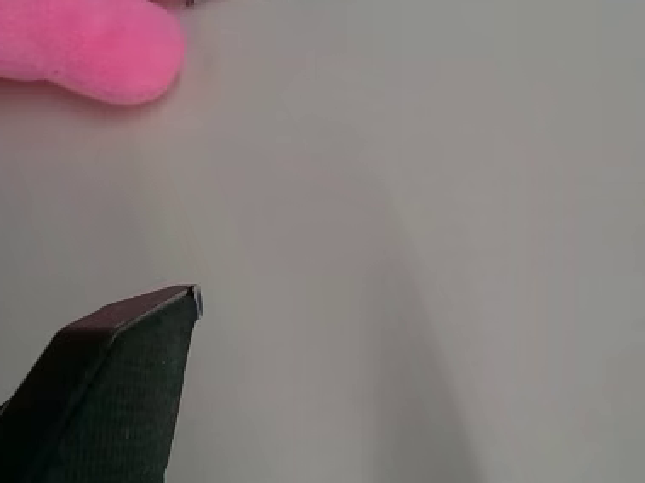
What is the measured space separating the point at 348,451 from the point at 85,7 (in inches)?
5.07

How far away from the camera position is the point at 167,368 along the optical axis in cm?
9.1

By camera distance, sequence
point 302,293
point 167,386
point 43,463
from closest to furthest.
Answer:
point 43,463
point 167,386
point 302,293

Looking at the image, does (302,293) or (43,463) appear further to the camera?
(302,293)

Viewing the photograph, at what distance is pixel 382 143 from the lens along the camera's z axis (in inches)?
8.05

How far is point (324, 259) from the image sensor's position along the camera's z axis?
0.18 m

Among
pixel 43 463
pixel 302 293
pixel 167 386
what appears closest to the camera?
pixel 43 463

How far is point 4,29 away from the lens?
0.553 feet

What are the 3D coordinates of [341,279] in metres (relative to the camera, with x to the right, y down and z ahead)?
(0.005, 0.010, 0.177)

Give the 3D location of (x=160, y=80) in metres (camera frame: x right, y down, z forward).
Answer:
(-0.046, -0.046, 0.197)

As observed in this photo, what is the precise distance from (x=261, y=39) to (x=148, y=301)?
0.492 feet

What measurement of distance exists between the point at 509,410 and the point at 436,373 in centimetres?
2.0

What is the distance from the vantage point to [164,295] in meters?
0.10

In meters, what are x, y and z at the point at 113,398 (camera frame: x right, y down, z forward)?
(-0.022, 0.017, 0.073)

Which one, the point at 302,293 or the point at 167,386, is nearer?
the point at 167,386

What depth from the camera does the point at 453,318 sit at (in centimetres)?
17.3

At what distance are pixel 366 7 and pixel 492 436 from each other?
0.508 ft

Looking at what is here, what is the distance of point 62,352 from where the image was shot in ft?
0.24

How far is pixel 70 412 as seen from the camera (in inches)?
2.56

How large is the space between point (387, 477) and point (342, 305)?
0.145ft

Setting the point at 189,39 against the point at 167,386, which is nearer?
the point at 167,386

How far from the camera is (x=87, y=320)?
84mm

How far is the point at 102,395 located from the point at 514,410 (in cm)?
11.5
